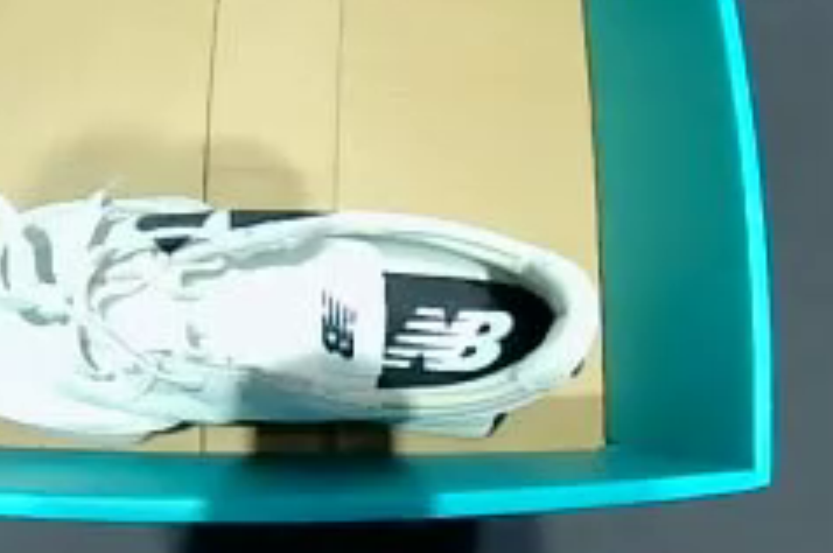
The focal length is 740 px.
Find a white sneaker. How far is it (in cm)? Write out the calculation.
Position in the image: (253, 316)
Endpoints: (255, 215), (255, 421)
Apparent span = 421 - 215 = 206 px
Real span ~ 7.7 cm
Depth = focal length * real span / apparent span = 740 * 7.7 / 206 = 27.7 cm
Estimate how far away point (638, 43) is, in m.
0.348
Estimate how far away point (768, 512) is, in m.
0.423
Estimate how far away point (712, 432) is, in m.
0.297
